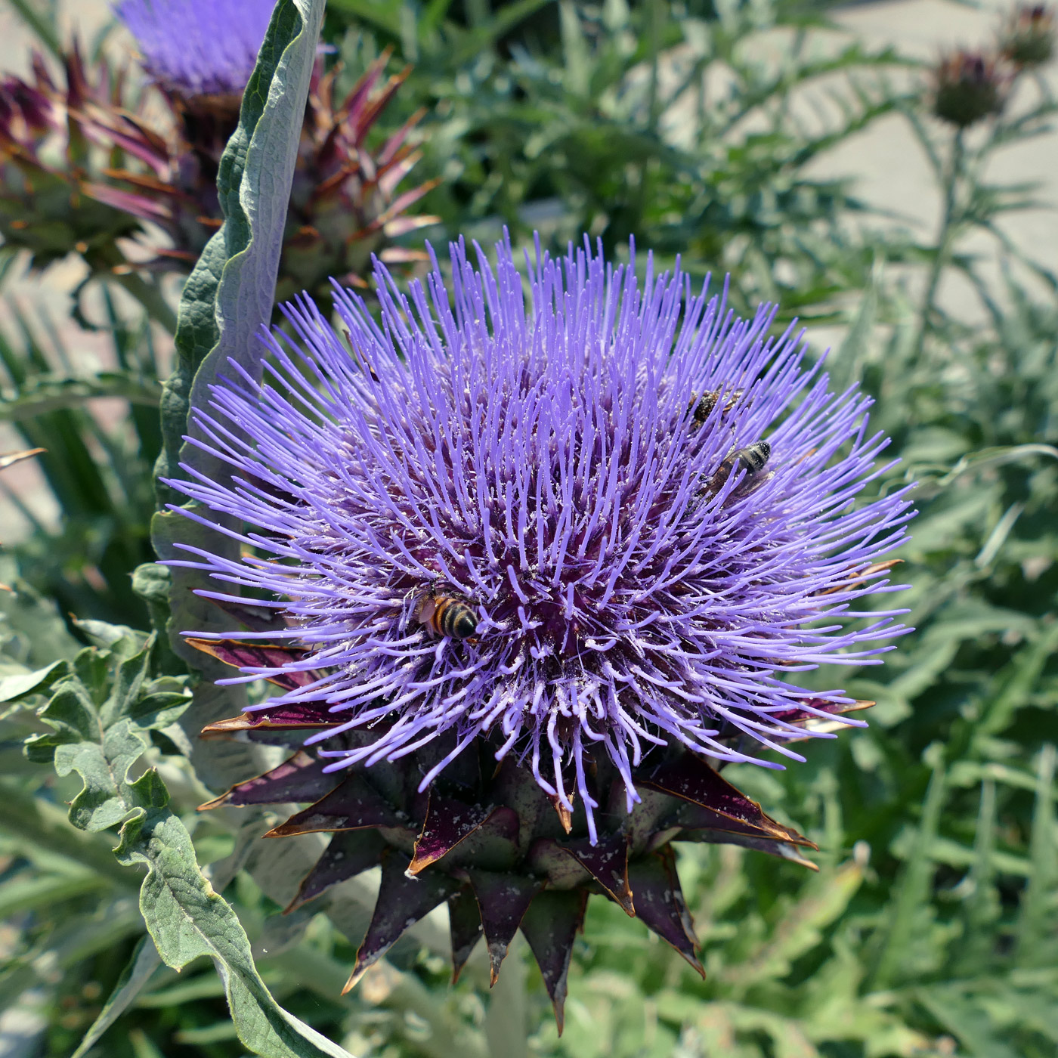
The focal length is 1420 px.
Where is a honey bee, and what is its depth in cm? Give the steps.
Pixel: (746, 463)
Edge pixels: (706, 494), (770, 449)
Span in the image = √((770 - 706)² + (494 - 449)²) = 78 px
Actual span ≈ 1.4 cm
Distance = focal length × actual span / span in the image = 1420 × 1.4 / 78 = 25.5 cm
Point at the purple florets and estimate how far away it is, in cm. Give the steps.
Pixel: (553, 518)
Edge pixels: (177, 486), (876, 560)
Span in the image = √((876 - 177)² + (560 - 486)²) = 703 px
Actual span ≈ 12.5 cm
Distance = focal length × actual span / span in the image = 1420 × 12.5 / 703 = 25.2 cm
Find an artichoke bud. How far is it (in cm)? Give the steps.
Pixel: (492, 832)
Edge pixels: (206, 805), (809, 864)
Span in the image = √((809 - 206)² + (864 - 805)²) = 606 px
Actual span ≈ 10.6 cm
Distance = focal length × actual span / span in the image = 1420 × 10.6 / 606 = 24.8 cm
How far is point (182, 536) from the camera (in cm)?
24.9
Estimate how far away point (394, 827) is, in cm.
24.7
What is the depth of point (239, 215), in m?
0.244
